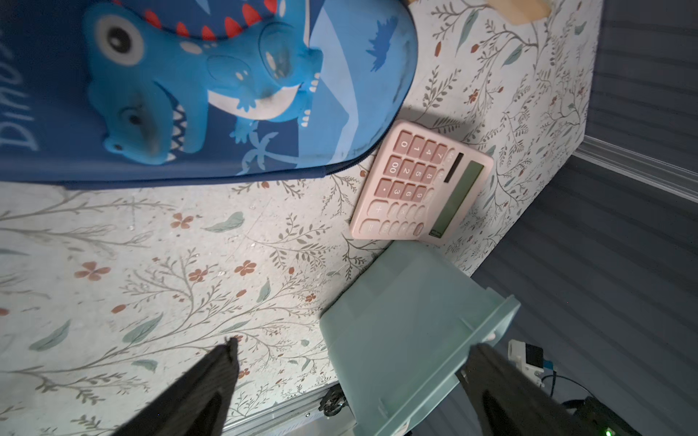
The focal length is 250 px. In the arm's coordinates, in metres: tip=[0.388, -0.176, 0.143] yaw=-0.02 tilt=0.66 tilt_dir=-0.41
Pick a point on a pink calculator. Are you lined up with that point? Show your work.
Pink calculator: pixel (425, 182)
Spot straight below the gripper: (243, 192)
Gap right in the picture ~ 0.170 m
Gap up in the picture ~ -0.042 m (measured parallel to the ground, though from here the point appears above the landing spot)
Picture right, in the arm's axes = (cos(yaw), sin(yaw)) = (cos(-0.02), sin(-0.02)) = (1.000, -0.020)
Picture up, in the arm's axes = (-sin(yaw), cos(yaw)) = (0.020, 1.000)
Move = gap right * picture right + gap up * picture up = 0.170 * (1.000, -0.020) + (-0.042) * (0.020, 1.000) = (0.169, -0.045) m
Goal = tip + move = (0.388, -0.176) + (0.169, -0.045) = (0.557, -0.221) m
Distance to move = sqrt(0.169**2 + (-0.045)**2) = 0.175 m
Lined up (within 0.02 m)? 0.175 >= 0.02, so no
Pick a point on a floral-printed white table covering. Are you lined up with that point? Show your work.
Floral-printed white table covering: pixel (139, 274)
Spot straight below the gripper: (243, 192)
Gap right in the picture ~ -0.077 m
Gap up in the picture ~ -0.034 m
Picture right, in the arm's axes = (cos(yaw), sin(yaw)) = (cos(-0.02), sin(-0.02)) = (1.000, -0.020)
Picture up, in the arm's axes = (-sin(yaw), cos(yaw)) = (0.020, 1.000)
Move = gap right * picture right + gap up * picture up = -0.077 * (1.000, -0.020) + (-0.034) * (0.020, 1.000) = (-0.078, -0.032) m
Goal = tip + move = (0.388, -0.176) + (-0.078, -0.032) = (0.310, -0.208) m
Distance to move = sqrt((-0.078)**2 + (-0.032)**2) = 0.084 m
Lined up (within 0.02 m)? 0.084 >= 0.02, so no
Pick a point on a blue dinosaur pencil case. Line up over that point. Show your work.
Blue dinosaur pencil case: pixel (151, 93)
Spot straight below the gripper: (243, 192)
Gap right in the picture ~ -0.025 m
Gap up in the picture ~ 0.075 m
Picture right, in the arm's axes = (cos(yaw), sin(yaw)) = (cos(-0.02), sin(-0.02)) = (1.000, -0.020)
Picture up, in the arm's axes = (-sin(yaw), cos(yaw)) = (0.020, 1.000)
Move = gap right * picture right + gap up * picture up = -0.025 * (1.000, -0.020) + 0.075 * (0.020, 1.000) = (-0.024, 0.075) m
Goal = tip + move = (0.388, -0.176) + (-0.024, 0.075) = (0.364, -0.101) m
Distance to move = sqrt((-0.024)**2 + 0.075**2) = 0.079 m
Lined up to begin with (within 0.02 m)? 0.079 >= 0.02, so no
